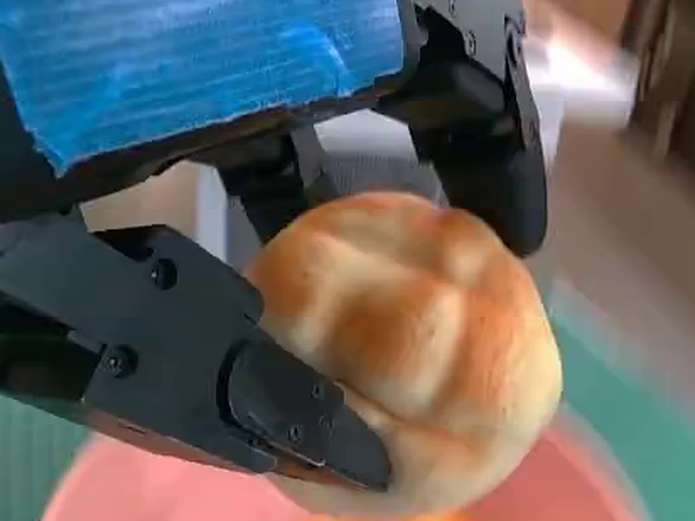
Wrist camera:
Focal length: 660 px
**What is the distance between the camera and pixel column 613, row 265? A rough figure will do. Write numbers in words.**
two hundred eleven centimetres

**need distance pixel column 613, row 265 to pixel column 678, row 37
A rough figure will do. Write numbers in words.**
one hundred twenty-six centimetres

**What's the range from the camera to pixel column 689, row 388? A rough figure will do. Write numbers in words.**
one hundred fifty-seven centimetres

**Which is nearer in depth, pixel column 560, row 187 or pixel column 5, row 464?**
pixel column 5, row 464

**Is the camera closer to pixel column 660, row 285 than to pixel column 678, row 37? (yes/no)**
yes

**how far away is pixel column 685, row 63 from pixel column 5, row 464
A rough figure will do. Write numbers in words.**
two hundred ninety-six centimetres

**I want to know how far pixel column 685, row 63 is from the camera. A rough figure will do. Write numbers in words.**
two hundred sixty-six centimetres

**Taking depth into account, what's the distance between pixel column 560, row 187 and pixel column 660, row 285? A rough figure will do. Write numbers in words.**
seventy-five centimetres

